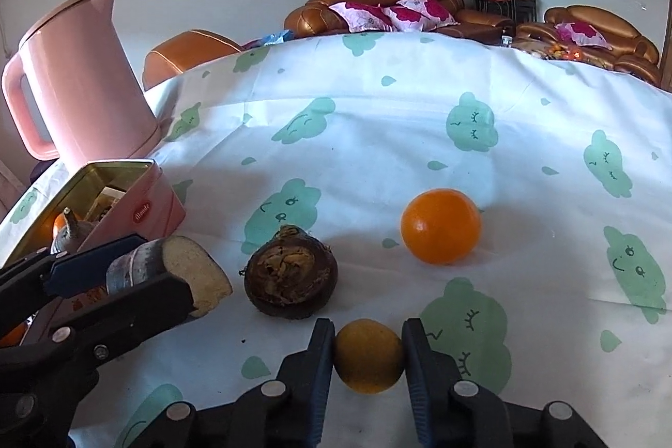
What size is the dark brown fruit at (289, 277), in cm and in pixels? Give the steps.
Real size: about 4.1 cm
Endpoints: (265, 314), (316, 238)
Size in the image = sqrt((316 - 265)^2 + (314 - 238)^2) = 92 px
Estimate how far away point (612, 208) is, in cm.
16.8
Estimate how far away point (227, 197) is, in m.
0.214
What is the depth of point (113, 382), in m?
0.121
